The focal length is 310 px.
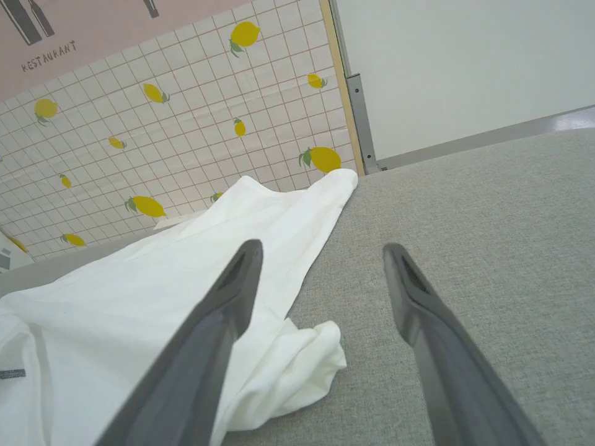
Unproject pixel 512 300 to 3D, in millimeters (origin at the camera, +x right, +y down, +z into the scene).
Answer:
(129, 47, 175)

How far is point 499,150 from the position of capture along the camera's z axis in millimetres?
346

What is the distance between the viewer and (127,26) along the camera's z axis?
2.377 feet

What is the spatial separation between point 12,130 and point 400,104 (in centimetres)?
115.4

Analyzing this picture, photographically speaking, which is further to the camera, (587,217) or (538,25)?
(538,25)

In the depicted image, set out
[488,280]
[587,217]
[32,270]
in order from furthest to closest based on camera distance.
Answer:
[32,270] → [587,217] → [488,280]

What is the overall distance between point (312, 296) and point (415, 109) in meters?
0.92

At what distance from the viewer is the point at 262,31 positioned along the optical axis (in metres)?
0.72

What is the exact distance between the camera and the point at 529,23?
80.5 cm

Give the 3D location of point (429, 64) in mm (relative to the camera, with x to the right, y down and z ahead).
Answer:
(393, -475, 883)

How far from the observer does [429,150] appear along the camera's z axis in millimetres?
1024

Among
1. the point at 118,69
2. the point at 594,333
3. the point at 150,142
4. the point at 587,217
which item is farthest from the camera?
the point at 150,142

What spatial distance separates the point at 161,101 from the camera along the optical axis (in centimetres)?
81.7

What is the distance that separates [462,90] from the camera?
3.017 feet

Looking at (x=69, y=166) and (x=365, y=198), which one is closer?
(x=365, y=198)

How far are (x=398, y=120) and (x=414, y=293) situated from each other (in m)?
1.01

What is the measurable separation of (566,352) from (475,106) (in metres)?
1.00

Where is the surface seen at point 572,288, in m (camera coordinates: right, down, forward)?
(0.167, 0.040, 0.173)

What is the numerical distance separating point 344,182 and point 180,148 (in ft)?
2.24

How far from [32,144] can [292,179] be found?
2.530 ft

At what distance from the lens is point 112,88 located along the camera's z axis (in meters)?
0.80

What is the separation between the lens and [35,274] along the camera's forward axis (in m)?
0.45

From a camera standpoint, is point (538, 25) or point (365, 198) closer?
point (365, 198)
